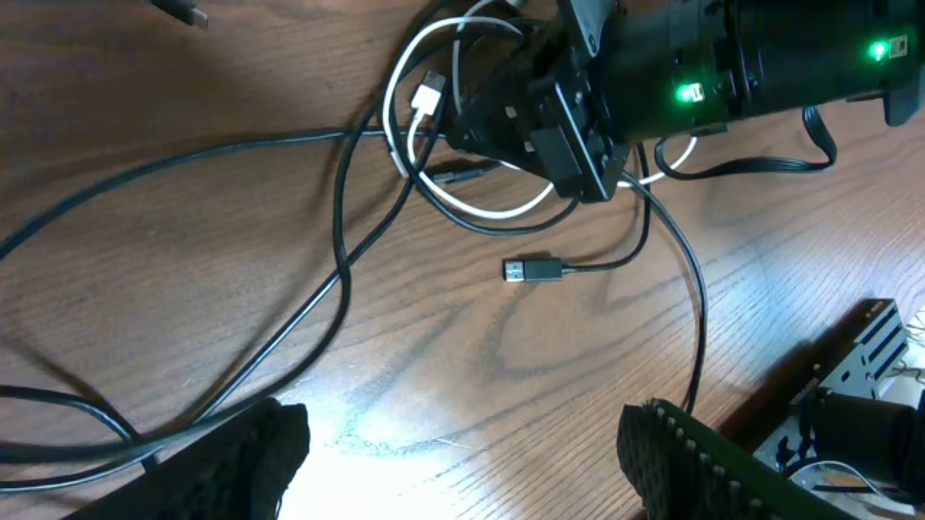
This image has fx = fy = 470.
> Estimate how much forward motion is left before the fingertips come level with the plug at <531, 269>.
Approx. 20.1 centimetres.
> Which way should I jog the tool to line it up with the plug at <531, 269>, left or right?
The plug at <531, 269>? right.
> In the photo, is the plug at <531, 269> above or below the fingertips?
The plug at <531, 269> appears above the fingertips in the photo.
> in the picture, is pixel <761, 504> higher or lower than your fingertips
In the picture, pixel <761, 504> appears lower than the fingertips.
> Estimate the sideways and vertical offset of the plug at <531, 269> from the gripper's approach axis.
Go 4.2 centimetres to the right and 6.7 centimetres down.
